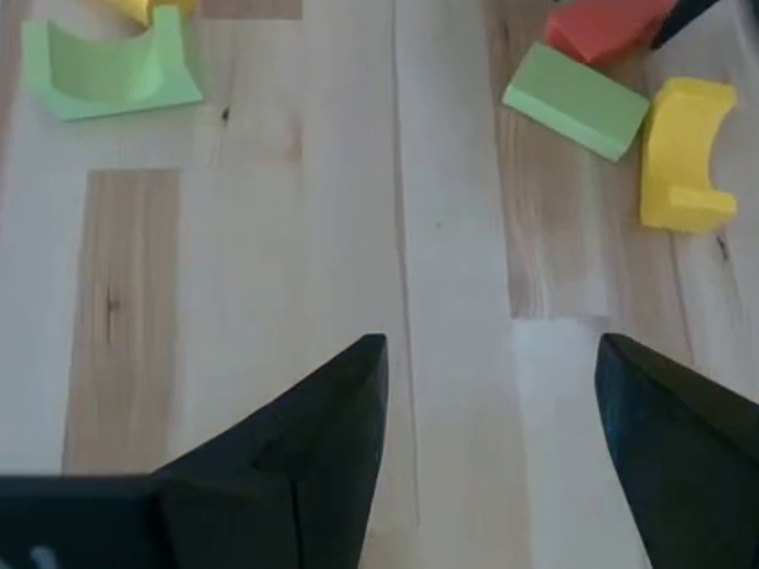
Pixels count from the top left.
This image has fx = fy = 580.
Compared with the right side of the image, does the left side show less or more of the red block @ x=605, y=24?
A: more B: less
Answer: B
If you rotated the image a half turn, which side of the yellow block @ x=686, y=206 would the light green oblong block @ x=98, y=78 be on, right or left?
A: left B: right
Answer: B
Which of the red block @ x=605, y=24 or the light green oblong block @ x=98, y=78 does not have the other one to its right, from the camera's view?
A: the light green oblong block B: the red block
Answer: B
With a dark bar growing down from the image's top, would the light green oblong block @ x=98, y=78 stay uncovered longer than the yellow block @ x=686, y=206?
A: no B: yes
Answer: A
If this photo were turned upside down, which would then appear lower in it: the yellow block @ x=686, y=206 or the red block @ x=605, y=24?
A: the yellow block B: the red block
Answer: B
If the goal is to get the yellow block @ x=686, y=206 farther from the photo's vertical midline, should I tap its left or right side?
A: left B: right
Answer: A
